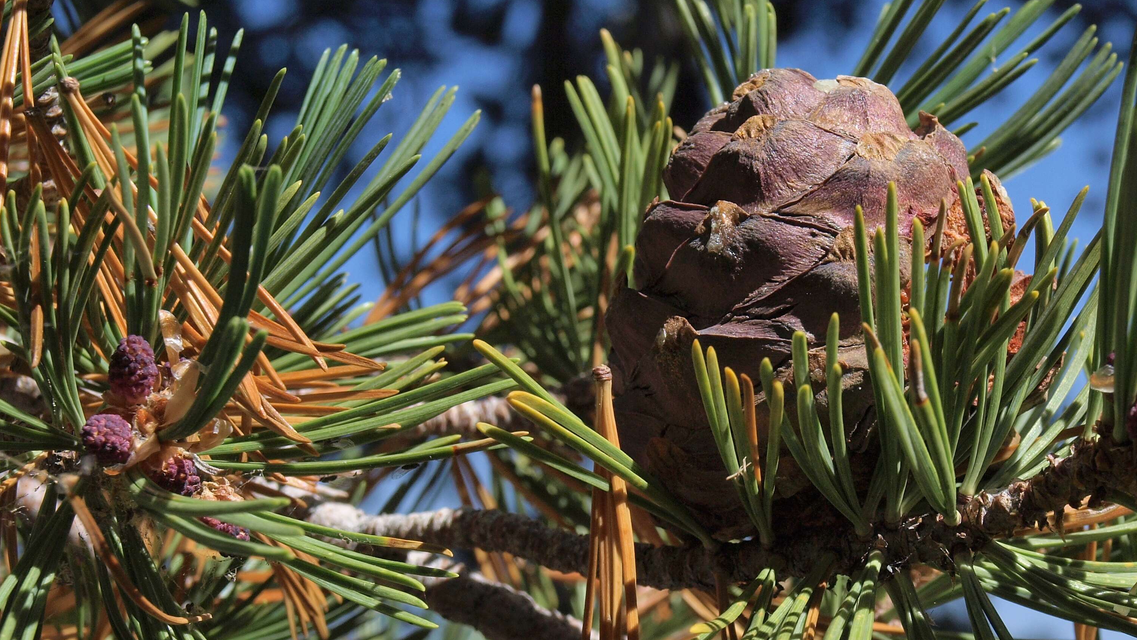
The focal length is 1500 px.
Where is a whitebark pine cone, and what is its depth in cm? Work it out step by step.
Position in the image: (771, 267)
Endpoints: (652, 469), (874, 85)
Apparent size = √((874 − 652)² + (469 − 85)²) = 444 px
Real size ≈ 6.0 cm
Depth = focal length × real size / apparent size = 1500 × 6.0 / 444 = 20.3 cm
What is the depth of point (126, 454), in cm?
18.0
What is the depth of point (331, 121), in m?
0.21
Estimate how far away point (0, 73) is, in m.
0.20
